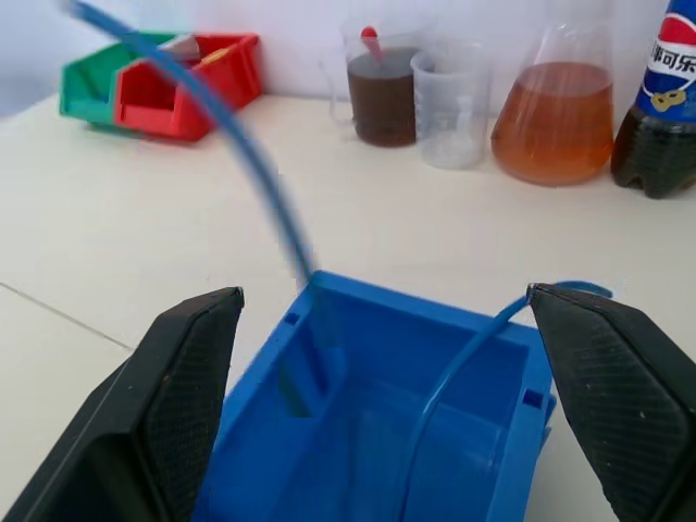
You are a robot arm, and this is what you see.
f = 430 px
Compute the depth of the spot at pixel x=227, y=87 in camera coordinates.
a. 57.7 cm
b. 28.7 cm
a

With the spot at pixel x=140, y=390 as zero, what's the depth of the spot at pixel x=543, y=165?
a. 60.1 cm
b. 108.5 cm
c. 18.5 cm
d. 33.3 cm
d

I want to know how far the spot at pixel x=616, y=372 is from the camera.
a. 3.8 cm
b. 7.0 cm
b

I'm trying to figure out if the spot at pixel x=489, y=326 or the spot at pixel x=101, y=54 is closer to the camera. Which?
a. the spot at pixel x=101, y=54
b. the spot at pixel x=489, y=326
b

In this picture, how far from the camera is the spot at pixel x=300, y=307?
a. 12.4 cm
b. 7.1 cm
c. 21.4 cm
c

